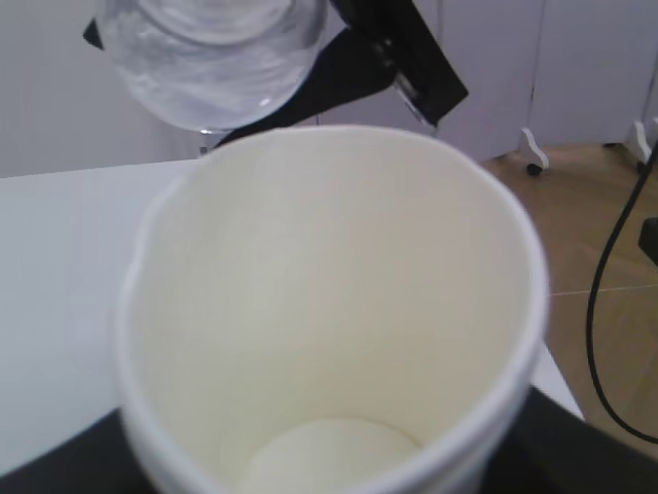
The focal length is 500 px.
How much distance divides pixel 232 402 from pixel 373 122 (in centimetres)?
172.9

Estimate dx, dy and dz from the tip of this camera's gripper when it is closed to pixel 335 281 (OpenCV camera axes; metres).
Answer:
(-0.001, -0.019, 0.003)

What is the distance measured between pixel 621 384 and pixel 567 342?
15.6 cm

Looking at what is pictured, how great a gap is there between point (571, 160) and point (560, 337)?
1.020 metres

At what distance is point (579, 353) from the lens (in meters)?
1.253

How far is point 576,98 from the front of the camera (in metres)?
1.952

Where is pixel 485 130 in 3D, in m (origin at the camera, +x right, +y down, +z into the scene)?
(0.602, -0.384, 1.952)

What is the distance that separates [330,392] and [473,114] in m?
1.898

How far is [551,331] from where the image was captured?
1325 mm

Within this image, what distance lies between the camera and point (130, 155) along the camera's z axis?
1.123 m

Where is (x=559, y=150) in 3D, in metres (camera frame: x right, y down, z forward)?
(0.967, -0.333, 2.136)

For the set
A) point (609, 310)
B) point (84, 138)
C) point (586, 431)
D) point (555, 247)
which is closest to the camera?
point (586, 431)

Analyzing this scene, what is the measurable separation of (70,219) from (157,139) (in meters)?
0.814

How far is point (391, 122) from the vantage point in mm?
1793

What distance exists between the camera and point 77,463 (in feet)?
0.222

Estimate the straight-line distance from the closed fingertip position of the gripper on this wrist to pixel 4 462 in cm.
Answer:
25.9

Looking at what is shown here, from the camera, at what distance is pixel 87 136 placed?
0.962 metres

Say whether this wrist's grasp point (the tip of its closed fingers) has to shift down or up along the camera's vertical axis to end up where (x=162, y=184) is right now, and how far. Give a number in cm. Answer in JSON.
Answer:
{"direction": "up", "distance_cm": 8.0}

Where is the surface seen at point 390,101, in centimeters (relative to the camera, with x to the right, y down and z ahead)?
(21.0, -44.3, 174.3)

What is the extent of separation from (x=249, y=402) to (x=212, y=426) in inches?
1.14

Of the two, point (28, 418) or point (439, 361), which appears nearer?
point (439, 361)

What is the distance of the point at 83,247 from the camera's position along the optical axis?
0.454m

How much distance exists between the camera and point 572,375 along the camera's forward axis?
47.46 inches

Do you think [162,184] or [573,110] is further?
[573,110]

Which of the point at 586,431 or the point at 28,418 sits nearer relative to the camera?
the point at 586,431

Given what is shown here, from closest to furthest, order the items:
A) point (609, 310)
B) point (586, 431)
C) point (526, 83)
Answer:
1. point (586, 431)
2. point (609, 310)
3. point (526, 83)

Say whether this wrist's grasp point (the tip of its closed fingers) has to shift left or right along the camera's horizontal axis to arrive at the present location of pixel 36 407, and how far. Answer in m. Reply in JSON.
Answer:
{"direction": "left", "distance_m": 0.180}
